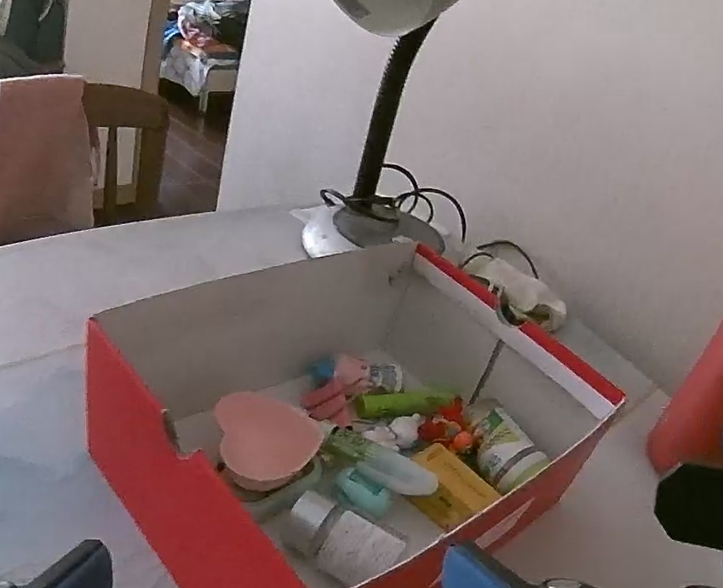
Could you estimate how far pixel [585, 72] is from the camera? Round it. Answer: 27 inches
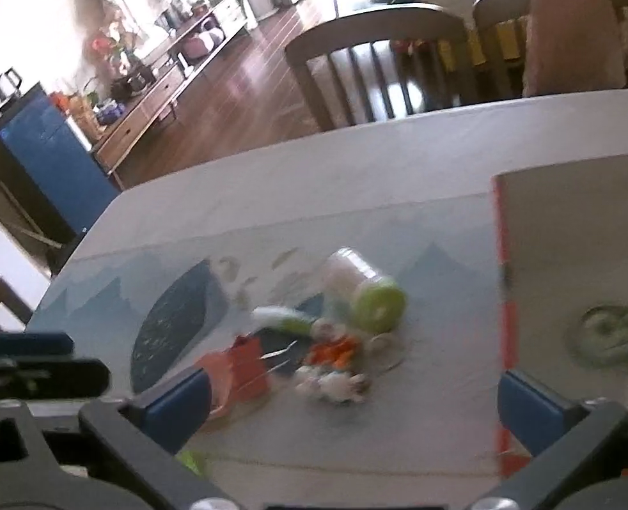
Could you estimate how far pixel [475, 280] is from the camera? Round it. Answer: 15 inches
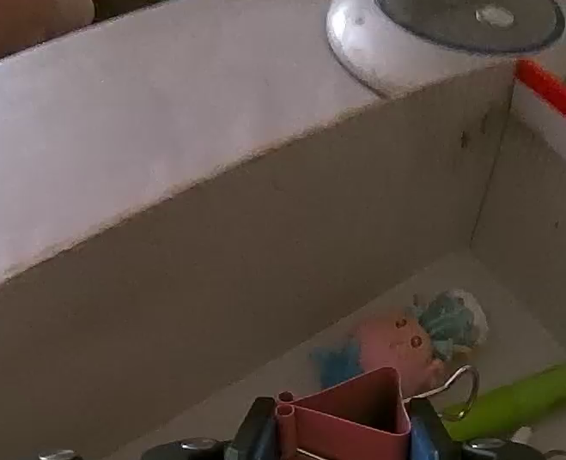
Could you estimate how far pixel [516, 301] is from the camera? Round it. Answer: 10 inches
